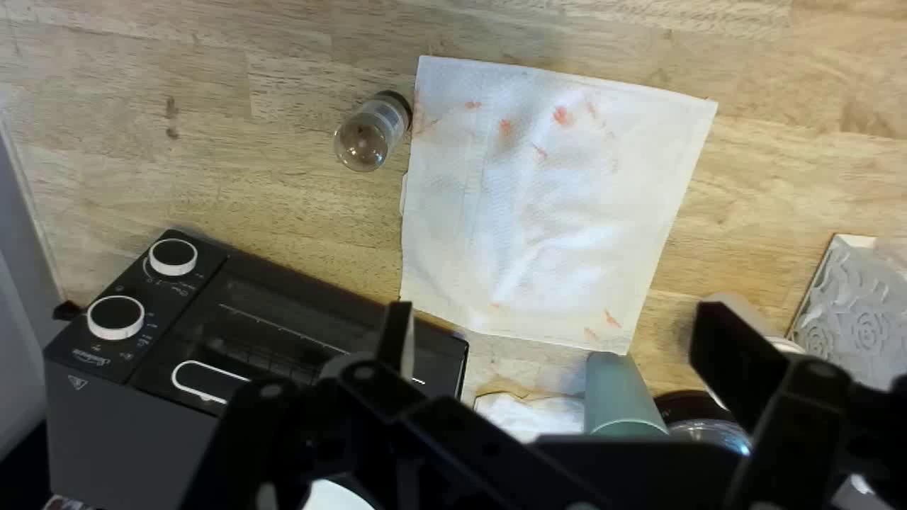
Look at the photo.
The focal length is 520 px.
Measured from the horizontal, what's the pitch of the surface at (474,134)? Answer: about 1°
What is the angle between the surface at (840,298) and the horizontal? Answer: about 82°
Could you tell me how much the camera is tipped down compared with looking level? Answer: about 59°
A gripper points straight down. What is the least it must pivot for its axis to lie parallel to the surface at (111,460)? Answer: about 90°
